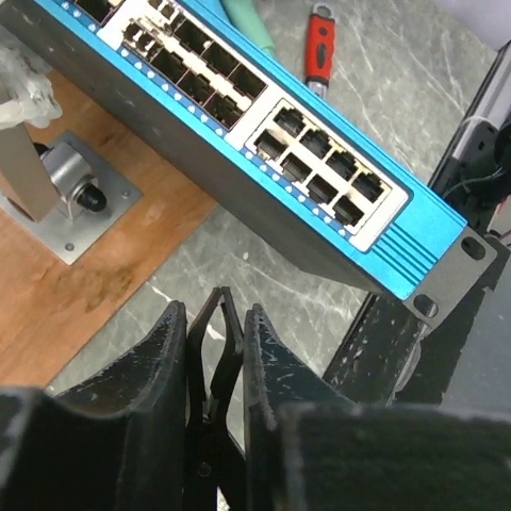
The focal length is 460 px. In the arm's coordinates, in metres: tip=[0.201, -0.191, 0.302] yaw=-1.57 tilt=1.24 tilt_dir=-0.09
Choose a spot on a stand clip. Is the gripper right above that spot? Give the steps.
Stand clip: at (208, 431)
Going straight down, the gripper lands at: (149, 380)
Gap right in the picture ~ -0.008 m (as if seen from straight overhead; perspective puts the point's pixel right of the landing spot)
Gap up in the picture ~ -0.036 m
Picture right, in the arm's axes = (cos(yaw), sin(yaw)) = (cos(-1.57), sin(-1.57)) = (0.001, -1.000)
Picture up, in the arm's axes = (-sin(yaw), cos(yaw)) = (1.000, 0.001)
Move = gap right * picture right + gap up * picture up = -0.008 * (0.001, -1.000) + (-0.036) * (1.000, 0.001) = (-0.036, 0.008) m
New position = tip + move = (0.201, -0.191) + (-0.036, 0.008) = (0.165, -0.183) m
Distance to move = sqrt((-0.036)**2 + 0.008**2) = 0.037 m
Lined up (within 0.02 m)? 0.037 >= 0.02, so no
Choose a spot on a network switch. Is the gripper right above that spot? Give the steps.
Network switch: at (269, 117)
Going straight down, the gripper lands at: (149, 380)
Gap right in the picture ~ 0.020 m
Gap up in the picture ~ 0.083 m
Picture right, in the arm's axes = (cos(yaw), sin(yaw)) = (cos(-1.57), sin(-1.57)) = (0.001, -1.000)
Picture up, in the arm's axes = (-sin(yaw), cos(yaw)) = (1.000, 0.001)
Move = gap right * picture right + gap up * picture up = 0.020 * (0.001, -1.000) + 0.083 * (1.000, 0.001) = (0.083, -0.020) m
New position = tip + move = (0.201, -0.191) + (0.083, -0.020) = (0.284, -0.211) m
Distance to move = sqrt(0.083**2 + (-0.020)**2) = 0.085 m
Lined up (within 0.02 m)? 0.085 >= 0.02, so no
